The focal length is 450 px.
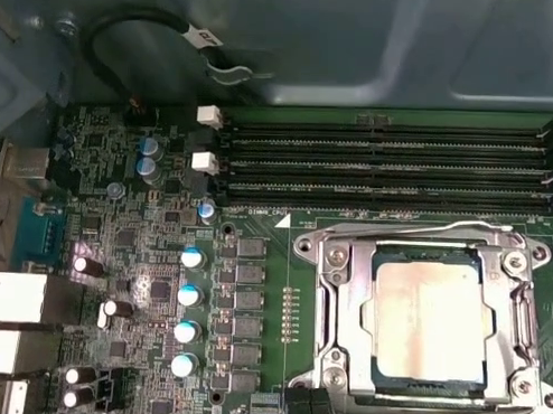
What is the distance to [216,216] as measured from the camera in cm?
18.4

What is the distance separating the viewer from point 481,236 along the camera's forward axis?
17.5cm

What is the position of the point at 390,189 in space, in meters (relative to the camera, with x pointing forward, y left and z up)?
(0.186, -0.047, 0.007)

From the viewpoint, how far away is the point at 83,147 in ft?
0.651

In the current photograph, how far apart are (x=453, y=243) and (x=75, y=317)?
0.154 metres

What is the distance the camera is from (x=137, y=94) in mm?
196

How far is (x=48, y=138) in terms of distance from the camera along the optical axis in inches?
7.69

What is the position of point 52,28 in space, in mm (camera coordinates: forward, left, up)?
(150, 74, 59)

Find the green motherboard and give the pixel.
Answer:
[149,283]

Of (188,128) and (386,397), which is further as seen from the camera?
(188,128)

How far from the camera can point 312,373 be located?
165mm

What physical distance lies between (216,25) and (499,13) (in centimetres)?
9.2

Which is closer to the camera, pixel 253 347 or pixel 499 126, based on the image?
pixel 253 347

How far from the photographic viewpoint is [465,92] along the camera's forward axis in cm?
18.6

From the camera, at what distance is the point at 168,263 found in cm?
18.2

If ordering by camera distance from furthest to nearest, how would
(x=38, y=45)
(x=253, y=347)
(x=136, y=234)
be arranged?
(x=136, y=234) → (x=253, y=347) → (x=38, y=45)

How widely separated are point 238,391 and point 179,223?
0.071m

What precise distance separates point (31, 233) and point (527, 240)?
20.0cm

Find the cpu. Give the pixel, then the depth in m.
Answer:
[427,320], 0.163 m
